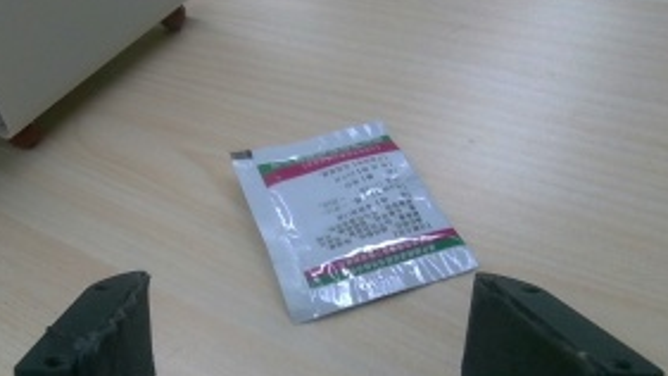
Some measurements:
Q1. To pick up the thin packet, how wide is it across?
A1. Around 66 mm, I'd say.

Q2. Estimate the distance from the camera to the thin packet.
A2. 188 mm.

